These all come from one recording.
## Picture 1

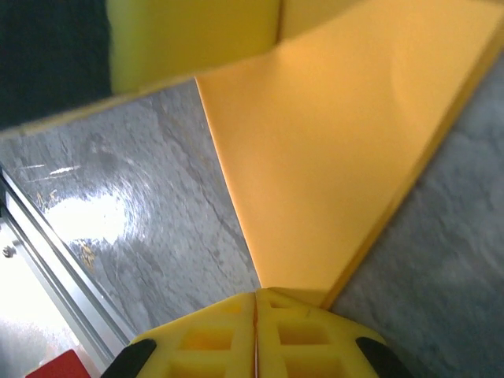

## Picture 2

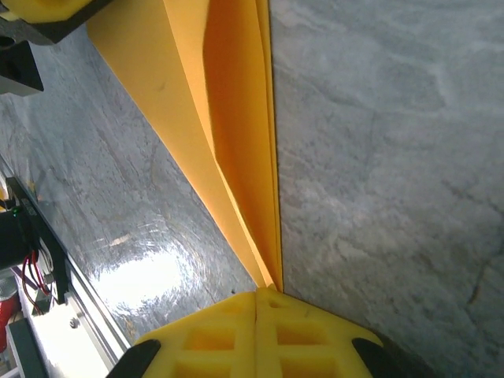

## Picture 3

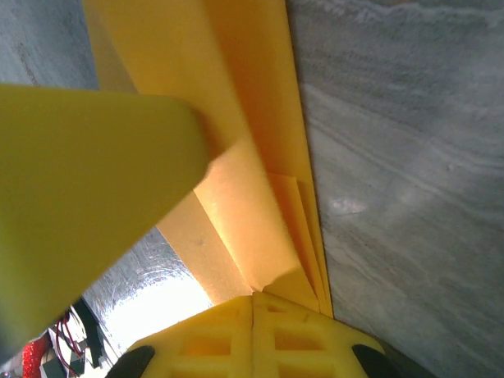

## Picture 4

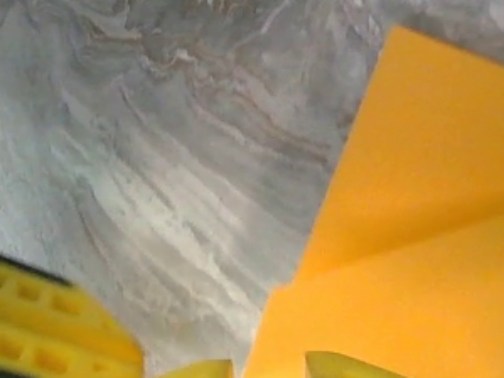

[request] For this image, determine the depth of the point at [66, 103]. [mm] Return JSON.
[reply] {"estimate_mm": 277}
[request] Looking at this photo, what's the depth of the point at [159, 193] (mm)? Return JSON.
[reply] {"estimate_mm": 232}
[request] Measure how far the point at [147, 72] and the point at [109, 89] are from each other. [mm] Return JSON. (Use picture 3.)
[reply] {"estimate_mm": 40}
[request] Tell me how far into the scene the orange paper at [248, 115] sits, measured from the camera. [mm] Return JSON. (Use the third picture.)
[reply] {"estimate_mm": 73}
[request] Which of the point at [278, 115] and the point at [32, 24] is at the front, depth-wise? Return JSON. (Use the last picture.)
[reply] {"estimate": "point at [278, 115]"}
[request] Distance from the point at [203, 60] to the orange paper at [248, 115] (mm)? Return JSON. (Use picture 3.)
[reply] {"estimate_mm": 20}
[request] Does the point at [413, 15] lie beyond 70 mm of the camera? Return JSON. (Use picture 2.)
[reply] {"estimate": false}
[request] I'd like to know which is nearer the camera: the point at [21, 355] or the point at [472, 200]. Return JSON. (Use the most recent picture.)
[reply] {"estimate": "point at [472, 200]"}
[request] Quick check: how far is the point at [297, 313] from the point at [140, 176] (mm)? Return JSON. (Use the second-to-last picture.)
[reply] {"estimate_mm": 51}
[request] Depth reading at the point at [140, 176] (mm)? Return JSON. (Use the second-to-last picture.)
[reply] {"estimate_mm": 49}
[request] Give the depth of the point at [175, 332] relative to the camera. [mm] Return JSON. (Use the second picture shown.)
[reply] {"estimate_mm": 67}
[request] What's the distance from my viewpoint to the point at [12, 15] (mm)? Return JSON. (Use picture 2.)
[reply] {"estimate_mm": 80}
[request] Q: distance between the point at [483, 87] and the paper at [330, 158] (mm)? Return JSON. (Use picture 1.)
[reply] {"estimate_mm": 29}
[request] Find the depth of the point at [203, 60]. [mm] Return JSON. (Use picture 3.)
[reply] {"estimate_mm": 80}
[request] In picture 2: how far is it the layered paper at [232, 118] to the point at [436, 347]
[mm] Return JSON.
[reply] {"estimate_mm": 68}
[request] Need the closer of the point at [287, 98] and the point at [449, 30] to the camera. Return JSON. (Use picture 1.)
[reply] {"estimate": "point at [449, 30]"}
